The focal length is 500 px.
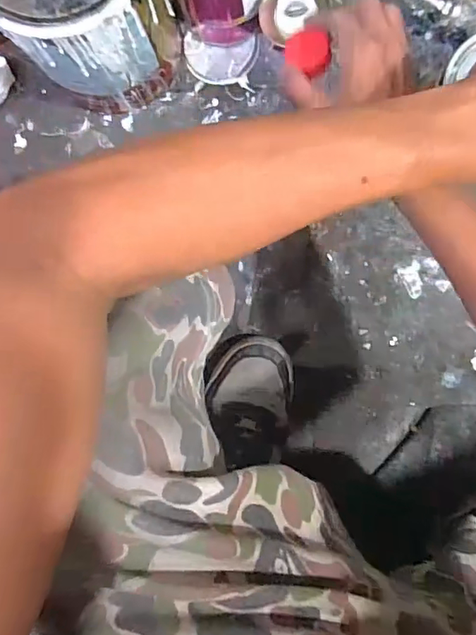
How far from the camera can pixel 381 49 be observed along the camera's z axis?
0.342 meters

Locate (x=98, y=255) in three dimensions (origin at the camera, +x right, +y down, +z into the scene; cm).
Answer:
(-5.3, -2.4, 18.5)

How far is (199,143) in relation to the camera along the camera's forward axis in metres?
0.198

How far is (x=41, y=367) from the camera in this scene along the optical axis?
162 mm

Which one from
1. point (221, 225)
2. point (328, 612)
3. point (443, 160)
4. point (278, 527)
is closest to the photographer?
point (221, 225)

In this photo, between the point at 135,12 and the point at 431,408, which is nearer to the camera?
the point at 135,12

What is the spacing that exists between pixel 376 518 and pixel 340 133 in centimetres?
55.0

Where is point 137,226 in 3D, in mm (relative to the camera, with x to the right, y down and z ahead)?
(-40, -37, 193)

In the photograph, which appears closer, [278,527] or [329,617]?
[329,617]

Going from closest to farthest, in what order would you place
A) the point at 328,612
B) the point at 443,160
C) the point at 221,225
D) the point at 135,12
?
the point at 221,225 → the point at 443,160 → the point at 328,612 → the point at 135,12

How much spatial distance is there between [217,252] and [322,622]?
20.6 cm

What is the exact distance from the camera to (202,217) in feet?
0.666

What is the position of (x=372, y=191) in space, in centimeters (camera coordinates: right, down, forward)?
(6.5, -6.1, 23.4)

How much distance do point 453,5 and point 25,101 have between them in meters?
0.508

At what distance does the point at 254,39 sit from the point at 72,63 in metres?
0.234

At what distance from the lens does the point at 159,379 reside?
0.264m

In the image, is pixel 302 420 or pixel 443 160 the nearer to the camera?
pixel 443 160

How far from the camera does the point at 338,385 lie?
1.981 feet

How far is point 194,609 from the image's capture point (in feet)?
0.851

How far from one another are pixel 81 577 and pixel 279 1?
510mm

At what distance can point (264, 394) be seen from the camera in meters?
0.544

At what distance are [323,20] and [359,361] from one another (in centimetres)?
36.8

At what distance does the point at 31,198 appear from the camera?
0.197 m
